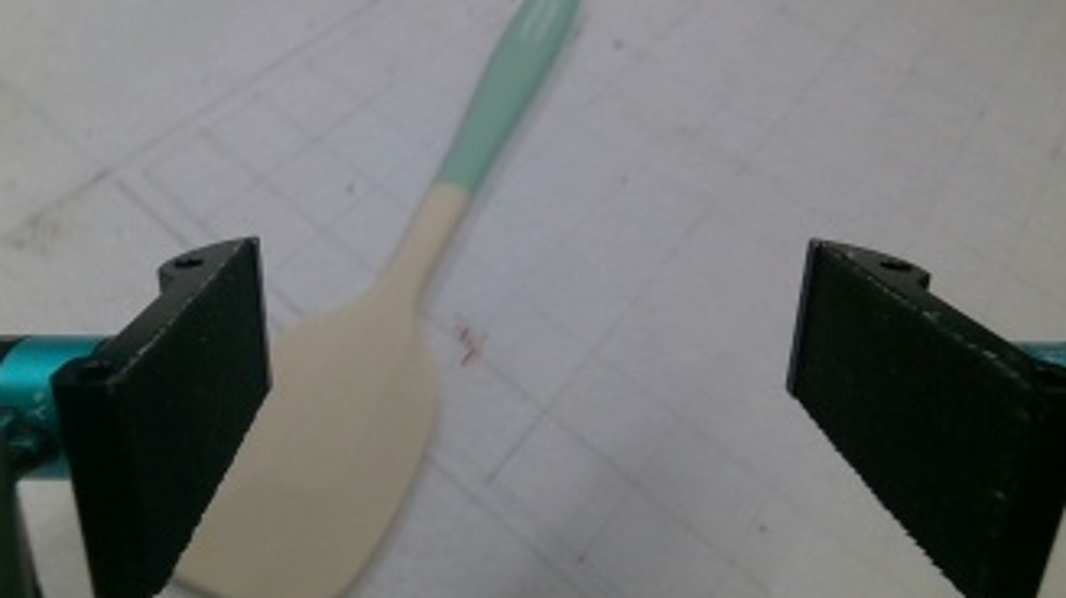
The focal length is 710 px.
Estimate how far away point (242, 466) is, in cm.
14.5
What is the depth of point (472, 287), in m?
0.174
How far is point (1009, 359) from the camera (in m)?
0.067
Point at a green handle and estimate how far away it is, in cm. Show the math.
Pixel: (541, 24)
Edge pixels: (487, 68), (536, 95)
Apparent span = sqrt((536 - 487)^2 + (95 - 68)^2) = 56 px
Real span ≈ 1.7 cm
Depth = focal length * real span / apparent span = 710 * 1.7 / 56 = 21.6 cm
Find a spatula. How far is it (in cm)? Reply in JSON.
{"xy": [316, 485], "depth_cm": 14.4}
